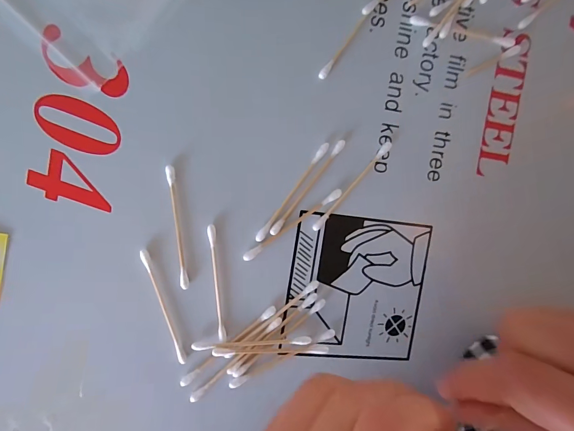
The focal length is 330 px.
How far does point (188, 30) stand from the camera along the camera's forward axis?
178 millimetres

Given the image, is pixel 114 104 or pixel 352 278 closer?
pixel 114 104

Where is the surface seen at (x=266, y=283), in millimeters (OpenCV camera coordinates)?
(-13, 43, 204)

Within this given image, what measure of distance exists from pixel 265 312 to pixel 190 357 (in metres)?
0.05

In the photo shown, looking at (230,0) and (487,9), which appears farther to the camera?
(487,9)

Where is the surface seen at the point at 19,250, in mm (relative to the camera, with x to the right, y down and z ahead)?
(-147, 19, 180)

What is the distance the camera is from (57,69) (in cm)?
17.7

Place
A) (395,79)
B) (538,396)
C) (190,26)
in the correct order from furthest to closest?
(395,79) → (190,26) → (538,396)

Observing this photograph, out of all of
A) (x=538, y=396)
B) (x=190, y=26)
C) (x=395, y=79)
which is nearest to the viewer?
(x=538, y=396)

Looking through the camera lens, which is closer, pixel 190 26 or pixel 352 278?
pixel 190 26

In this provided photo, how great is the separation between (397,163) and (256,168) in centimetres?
9.1

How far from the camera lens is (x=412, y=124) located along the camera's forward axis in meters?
0.21

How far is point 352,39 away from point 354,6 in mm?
18

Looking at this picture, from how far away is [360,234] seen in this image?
210 mm

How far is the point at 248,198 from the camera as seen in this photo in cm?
19.8

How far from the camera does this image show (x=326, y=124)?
7.89 inches

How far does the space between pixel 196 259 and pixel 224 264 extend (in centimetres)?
1.7

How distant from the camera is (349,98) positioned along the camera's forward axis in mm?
201

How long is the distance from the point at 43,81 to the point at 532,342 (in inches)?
10.30

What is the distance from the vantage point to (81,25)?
0.578 feet

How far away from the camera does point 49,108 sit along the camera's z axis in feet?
0.59

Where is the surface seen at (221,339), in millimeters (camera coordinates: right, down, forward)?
(-40, 75, 198)

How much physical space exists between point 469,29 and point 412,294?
0.18 meters
